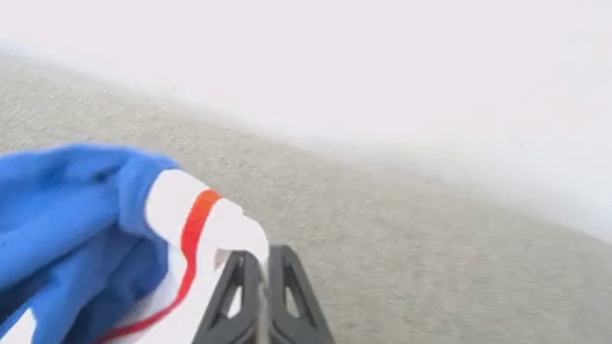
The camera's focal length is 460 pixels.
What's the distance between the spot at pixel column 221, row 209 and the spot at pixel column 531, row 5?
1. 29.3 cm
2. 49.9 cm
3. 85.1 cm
1
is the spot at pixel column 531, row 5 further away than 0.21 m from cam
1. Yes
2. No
1
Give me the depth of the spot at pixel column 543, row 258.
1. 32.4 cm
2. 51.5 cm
1
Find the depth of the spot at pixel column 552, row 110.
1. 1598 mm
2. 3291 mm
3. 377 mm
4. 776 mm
3
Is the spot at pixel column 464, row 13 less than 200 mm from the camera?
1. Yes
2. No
2
